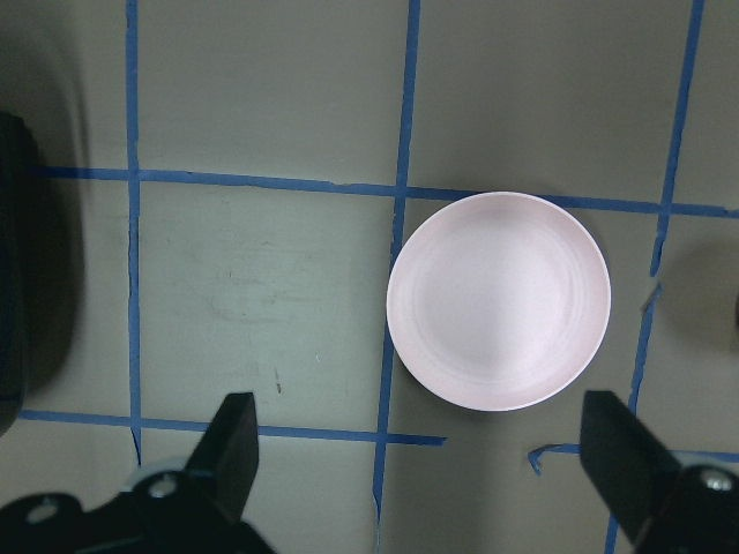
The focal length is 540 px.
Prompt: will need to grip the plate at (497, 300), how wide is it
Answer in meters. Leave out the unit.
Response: 0.197

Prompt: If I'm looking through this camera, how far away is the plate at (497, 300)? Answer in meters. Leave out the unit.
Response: 0.496

